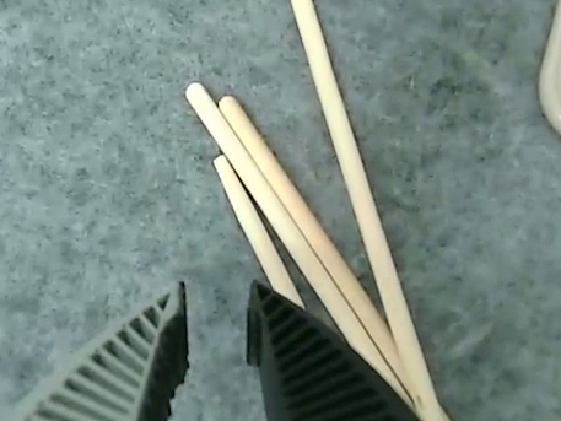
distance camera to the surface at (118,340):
10.8 cm
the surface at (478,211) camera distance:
16.3 cm
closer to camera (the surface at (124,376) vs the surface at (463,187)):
the surface at (124,376)
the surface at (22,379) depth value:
14.6 cm
